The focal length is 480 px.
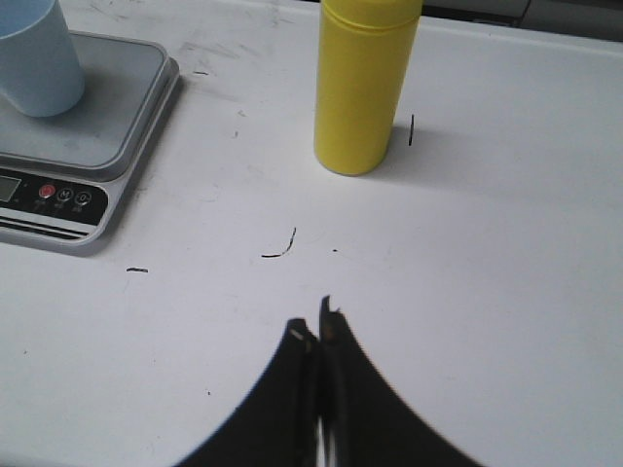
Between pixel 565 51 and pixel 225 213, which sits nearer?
pixel 225 213

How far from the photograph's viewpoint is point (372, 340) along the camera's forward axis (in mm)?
339

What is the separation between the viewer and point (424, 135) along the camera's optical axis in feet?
1.444

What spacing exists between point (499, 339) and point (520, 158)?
0.572 ft

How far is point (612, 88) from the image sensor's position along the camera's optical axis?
0.481 metres

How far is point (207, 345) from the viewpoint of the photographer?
0.333 metres

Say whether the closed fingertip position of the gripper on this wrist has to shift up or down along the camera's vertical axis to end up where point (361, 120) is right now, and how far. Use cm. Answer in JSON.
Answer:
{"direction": "up", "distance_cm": 10.7}

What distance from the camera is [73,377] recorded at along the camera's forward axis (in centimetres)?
31.9

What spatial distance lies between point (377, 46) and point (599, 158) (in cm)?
26.3

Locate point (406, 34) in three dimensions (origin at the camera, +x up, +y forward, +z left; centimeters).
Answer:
(11.6, 29.7, -6.0)

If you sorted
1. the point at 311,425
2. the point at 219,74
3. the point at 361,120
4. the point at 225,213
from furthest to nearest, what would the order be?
the point at 219,74
the point at 225,213
the point at 361,120
the point at 311,425

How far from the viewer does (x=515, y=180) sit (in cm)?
41.7

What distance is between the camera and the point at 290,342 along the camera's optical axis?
0.320ft

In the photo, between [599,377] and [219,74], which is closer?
[599,377]

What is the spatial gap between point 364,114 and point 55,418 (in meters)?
0.288

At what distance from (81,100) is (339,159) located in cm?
21.5

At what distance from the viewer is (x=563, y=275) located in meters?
0.369

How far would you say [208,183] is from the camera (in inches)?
15.87

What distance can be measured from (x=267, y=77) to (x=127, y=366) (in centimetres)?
29.4

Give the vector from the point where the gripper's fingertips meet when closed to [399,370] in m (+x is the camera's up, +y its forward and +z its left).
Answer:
(-0.069, 0.211, -0.059)

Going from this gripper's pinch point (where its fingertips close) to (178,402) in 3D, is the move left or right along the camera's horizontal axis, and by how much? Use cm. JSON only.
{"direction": "left", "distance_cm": 8.7}

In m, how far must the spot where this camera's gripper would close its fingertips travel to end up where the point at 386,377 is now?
0.227

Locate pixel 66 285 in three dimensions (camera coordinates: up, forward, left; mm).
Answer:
(-46, 352, 176)

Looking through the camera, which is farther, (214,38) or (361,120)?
(214,38)

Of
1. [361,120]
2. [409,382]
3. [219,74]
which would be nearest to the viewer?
[409,382]

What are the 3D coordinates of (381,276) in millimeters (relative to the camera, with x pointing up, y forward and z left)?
(-42, 365, -55)

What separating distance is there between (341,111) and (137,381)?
232mm
